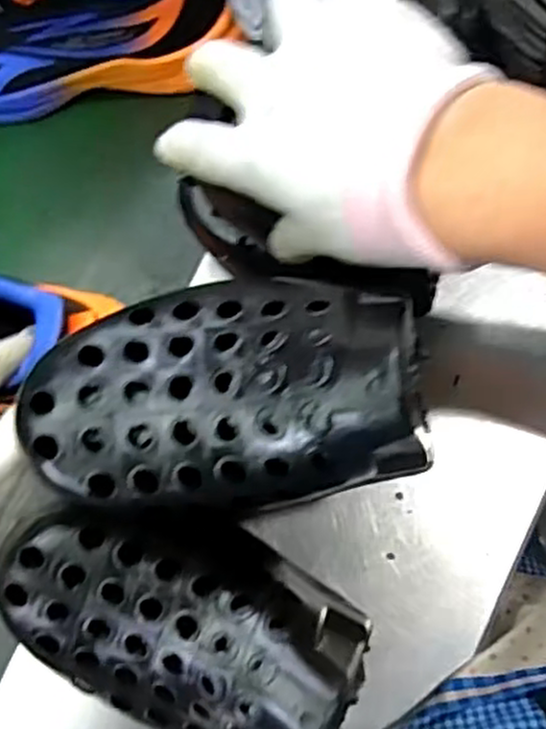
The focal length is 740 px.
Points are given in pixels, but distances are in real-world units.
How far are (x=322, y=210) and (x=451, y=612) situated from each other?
0.249 metres

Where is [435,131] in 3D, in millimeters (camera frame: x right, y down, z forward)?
(51, -72, 234)

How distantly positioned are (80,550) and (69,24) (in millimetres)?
321

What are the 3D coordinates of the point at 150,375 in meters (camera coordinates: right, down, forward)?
(-0.042, 0.004, 0.256)

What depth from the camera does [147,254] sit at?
19.09 inches

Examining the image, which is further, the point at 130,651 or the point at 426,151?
the point at 130,651

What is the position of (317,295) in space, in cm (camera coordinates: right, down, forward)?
(1.6, -2.5, 27.1)

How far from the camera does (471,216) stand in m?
0.232

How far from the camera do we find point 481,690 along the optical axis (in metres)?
0.384

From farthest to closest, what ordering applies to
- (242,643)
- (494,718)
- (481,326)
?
(481,326) > (494,718) > (242,643)

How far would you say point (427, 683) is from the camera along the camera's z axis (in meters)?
0.391

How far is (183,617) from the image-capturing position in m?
0.268

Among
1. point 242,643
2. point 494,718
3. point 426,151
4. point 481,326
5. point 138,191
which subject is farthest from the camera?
point 138,191

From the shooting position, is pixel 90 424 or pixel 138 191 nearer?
pixel 90 424

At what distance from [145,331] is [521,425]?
0.792 feet

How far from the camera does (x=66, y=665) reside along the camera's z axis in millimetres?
280

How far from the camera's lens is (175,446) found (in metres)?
0.248

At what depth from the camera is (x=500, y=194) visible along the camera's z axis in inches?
8.95

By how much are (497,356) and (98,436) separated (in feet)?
0.835

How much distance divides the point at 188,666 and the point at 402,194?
0.593 feet

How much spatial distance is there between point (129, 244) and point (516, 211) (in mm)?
314

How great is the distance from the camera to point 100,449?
0.253m
